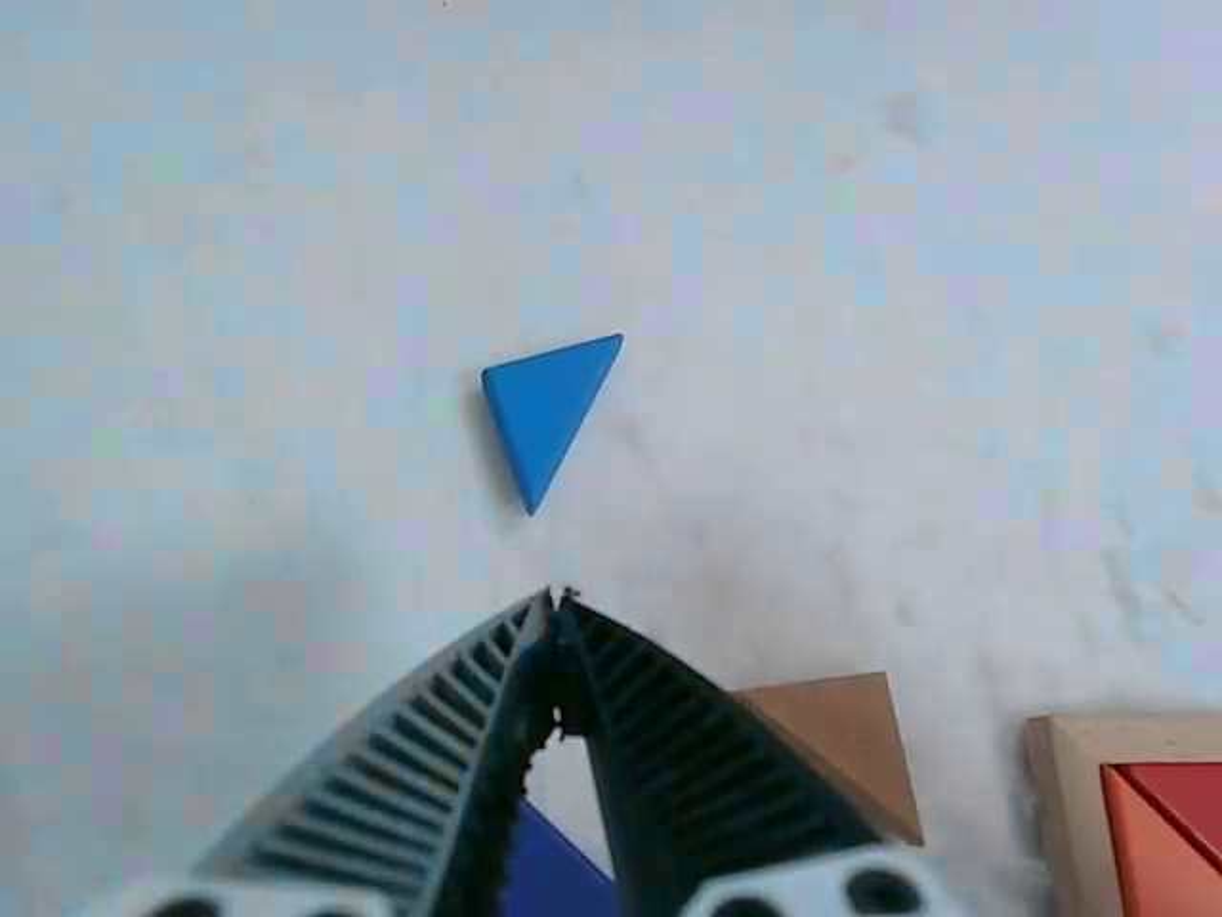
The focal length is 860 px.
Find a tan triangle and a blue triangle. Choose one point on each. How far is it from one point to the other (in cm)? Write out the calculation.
Tan triangle: pixel (831, 747), depth: about 17.0 cm
Blue triangle: pixel (545, 411), depth: about 18.3 cm
Difference across the image: about 8.8 cm
Depth difference = 18.3 - 17.0 = 1.3 cm
Straight-line distance = sqrt(difference across the image^2 + depth difference^2) = sqrt(8.8^2 + 1.3^2) = 8.9 cm
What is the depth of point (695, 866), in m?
0.08
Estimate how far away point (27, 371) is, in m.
0.18
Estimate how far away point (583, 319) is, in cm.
20.0
